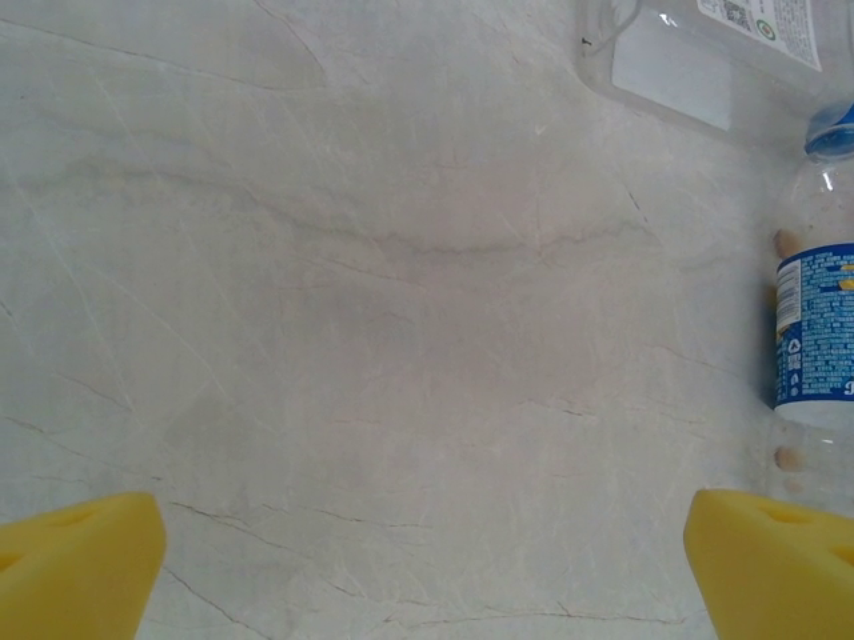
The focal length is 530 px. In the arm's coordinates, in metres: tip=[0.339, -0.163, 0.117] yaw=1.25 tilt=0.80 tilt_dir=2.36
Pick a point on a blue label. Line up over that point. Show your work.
Blue label: pixel (817, 279)
Where the gripper would land: (305, 487)
Offset right in the image ≈ 0.236 m
Offset up in the image ≈ 0.091 m
Image right, in the arm's axes = (cos(yaw), sin(yaw)) = (cos(1.25), sin(1.25)) = (0.315, 0.949)
Image up, in the arm's axes = (-sin(yaw), cos(yaw)) = (-0.949, 0.315)
Move = offset right · image right + offset up · image up = 0.236 · (0.315, 0.949) + 0.091 · (-0.949, 0.315) = (-0.012, 0.253) m
New position = tip + move = (0.339, -0.163) + (-0.012, 0.253) = (0.327, 0.090) m
Length of the move = √((-0.012)² + 0.253²) = 0.253 m
Lined up already (within 0.02 m)? 0.253 ≥ 0.02, so no
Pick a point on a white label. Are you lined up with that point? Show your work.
White label: pixel (775, 23)
Where the gripper would land: (305, 487)
Offset right in the image ≈ 0.204 m
Offset up in the image ≈ 0.212 m
Image right, in the arm's axes = (cos(yaw), sin(yaw)) = (cos(1.25), sin(1.25)) = (0.315, 0.949)
Image up, in the arm's axes = (-sin(yaw), cos(yaw)) = (-0.949, 0.315)
Move = offset right · image right + offset up · image up = 0.204 · (0.315, 0.949) + 0.212 · (-0.949, 0.315) = (-0.137, 0.260) m
New position = tip + move = (0.339, -0.163) + (-0.137, 0.260) = (0.202, 0.097) m
Length of the move = √((-0.137)² + 0.260²) = 0.294 m
Lined up (within 0.02 m)? 0.294 ≥ 0.02, so no
